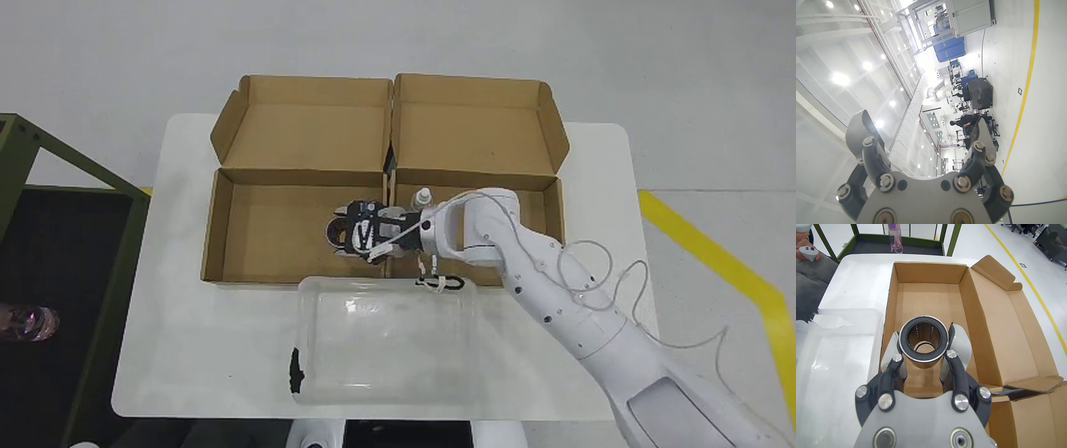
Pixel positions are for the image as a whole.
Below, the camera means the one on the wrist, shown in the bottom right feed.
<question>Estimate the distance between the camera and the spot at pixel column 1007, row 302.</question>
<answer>340 millimeters</answer>
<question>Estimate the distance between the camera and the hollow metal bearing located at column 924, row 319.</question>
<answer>116 millimeters</answer>
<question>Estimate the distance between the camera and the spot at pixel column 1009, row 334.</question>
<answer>244 millimeters</answer>
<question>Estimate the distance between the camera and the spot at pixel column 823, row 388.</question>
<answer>203 millimeters</answer>
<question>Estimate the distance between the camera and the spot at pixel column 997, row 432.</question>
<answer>172 millimeters</answer>
